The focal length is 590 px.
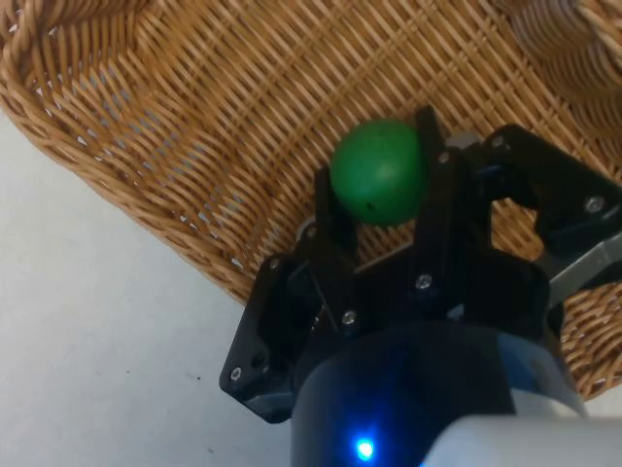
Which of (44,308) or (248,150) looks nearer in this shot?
(248,150)

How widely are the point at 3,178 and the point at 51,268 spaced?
0.186 feet

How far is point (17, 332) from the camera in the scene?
36.3 centimetres

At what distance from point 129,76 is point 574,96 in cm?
19.4

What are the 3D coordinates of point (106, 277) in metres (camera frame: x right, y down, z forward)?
(-0.118, 0.019, 0.338)

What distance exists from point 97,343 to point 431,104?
24.3cm

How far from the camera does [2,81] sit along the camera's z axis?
0.717ft

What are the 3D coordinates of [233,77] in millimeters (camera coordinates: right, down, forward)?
(-36, -75, 267)

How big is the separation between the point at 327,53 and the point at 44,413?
0.305 m

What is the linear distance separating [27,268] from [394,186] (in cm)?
23.5

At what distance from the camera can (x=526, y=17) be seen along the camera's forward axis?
0.241 m

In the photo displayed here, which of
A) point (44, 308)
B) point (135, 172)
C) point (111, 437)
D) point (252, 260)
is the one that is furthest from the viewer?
point (111, 437)

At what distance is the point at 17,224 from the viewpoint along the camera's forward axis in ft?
1.056

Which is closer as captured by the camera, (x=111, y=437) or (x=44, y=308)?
(x=44, y=308)

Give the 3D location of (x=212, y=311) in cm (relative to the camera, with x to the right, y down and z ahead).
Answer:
(-5.9, 4.0, 34.8)

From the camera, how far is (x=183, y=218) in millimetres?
258

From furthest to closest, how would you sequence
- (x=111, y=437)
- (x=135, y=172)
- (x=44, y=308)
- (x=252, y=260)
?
1. (x=111, y=437)
2. (x=44, y=308)
3. (x=252, y=260)
4. (x=135, y=172)

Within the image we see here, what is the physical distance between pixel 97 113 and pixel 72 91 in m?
0.012

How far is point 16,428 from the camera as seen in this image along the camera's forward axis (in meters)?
0.408

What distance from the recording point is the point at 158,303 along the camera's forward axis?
1.138 feet

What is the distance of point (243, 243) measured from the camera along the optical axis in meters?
0.271

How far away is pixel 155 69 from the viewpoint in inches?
10.47

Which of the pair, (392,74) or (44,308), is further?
(44,308)
